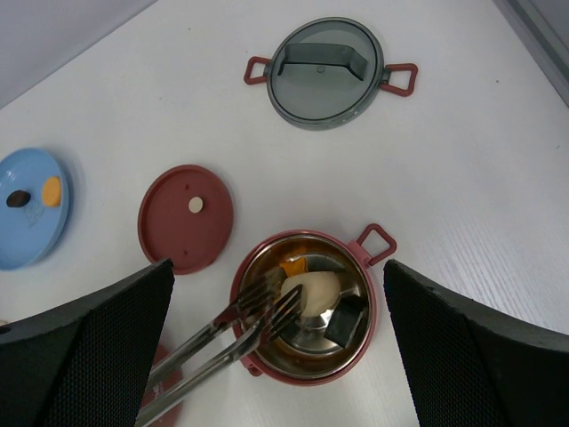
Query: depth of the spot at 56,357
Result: Estimated at 2.8in.
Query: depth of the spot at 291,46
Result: Estimated at 15.8in.
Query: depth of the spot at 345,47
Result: Estimated at 14.8in.
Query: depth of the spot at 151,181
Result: Estimated at 19.5in.
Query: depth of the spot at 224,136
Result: Estimated at 18.4in.
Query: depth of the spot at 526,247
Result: Estimated at 13.0in.
